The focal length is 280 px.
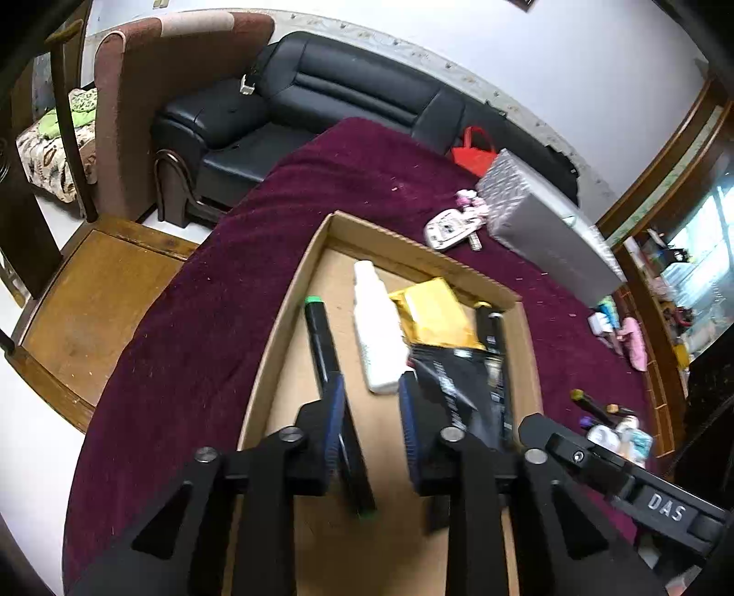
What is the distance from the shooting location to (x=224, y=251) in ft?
0.603

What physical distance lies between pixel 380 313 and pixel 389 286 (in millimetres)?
59

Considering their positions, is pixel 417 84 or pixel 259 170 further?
pixel 417 84

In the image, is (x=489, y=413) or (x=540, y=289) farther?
(x=540, y=289)

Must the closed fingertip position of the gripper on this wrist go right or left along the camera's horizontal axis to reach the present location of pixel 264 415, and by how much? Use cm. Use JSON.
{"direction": "left", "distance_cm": 5.6}

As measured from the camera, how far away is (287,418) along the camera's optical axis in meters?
0.149

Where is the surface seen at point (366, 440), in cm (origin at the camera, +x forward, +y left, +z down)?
(16.0, 0.1, 7.9)

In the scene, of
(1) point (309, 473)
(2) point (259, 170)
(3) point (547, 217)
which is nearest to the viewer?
(1) point (309, 473)

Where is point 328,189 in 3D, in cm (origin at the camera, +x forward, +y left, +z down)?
(26.9, 4.1, -12.5)

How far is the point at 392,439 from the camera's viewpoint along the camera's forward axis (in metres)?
0.166

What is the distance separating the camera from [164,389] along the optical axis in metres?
0.124

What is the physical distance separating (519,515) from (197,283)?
0.669 feet

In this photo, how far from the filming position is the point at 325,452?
0.234ft

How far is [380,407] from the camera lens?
175 millimetres

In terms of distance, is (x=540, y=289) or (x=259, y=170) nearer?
(x=540, y=289)

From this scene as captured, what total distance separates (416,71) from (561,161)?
89.6cm

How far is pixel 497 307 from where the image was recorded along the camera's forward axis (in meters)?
0.261

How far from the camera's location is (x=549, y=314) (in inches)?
13.33

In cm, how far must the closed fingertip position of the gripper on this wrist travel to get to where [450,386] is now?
6.0

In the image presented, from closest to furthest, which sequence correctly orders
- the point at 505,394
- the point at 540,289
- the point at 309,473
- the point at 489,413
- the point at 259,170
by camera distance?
the point at 309,473
the point at 489,413
the point at 505,394
the point at 540,289
the point at 259,170

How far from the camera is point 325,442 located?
0.245 ft

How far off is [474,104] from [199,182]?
1242 mm

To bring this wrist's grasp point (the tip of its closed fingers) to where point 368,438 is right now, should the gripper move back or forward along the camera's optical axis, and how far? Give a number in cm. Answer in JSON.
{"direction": "forward", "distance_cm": 3.0}

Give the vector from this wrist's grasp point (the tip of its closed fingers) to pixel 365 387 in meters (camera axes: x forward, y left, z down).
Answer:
(0.047, 0.001, 0.015)

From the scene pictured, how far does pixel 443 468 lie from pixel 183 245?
0.569 metres

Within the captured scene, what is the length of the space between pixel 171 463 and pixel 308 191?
0.826ft

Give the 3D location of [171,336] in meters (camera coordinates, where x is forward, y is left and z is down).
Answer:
(0.140, 0.119, 0.015)
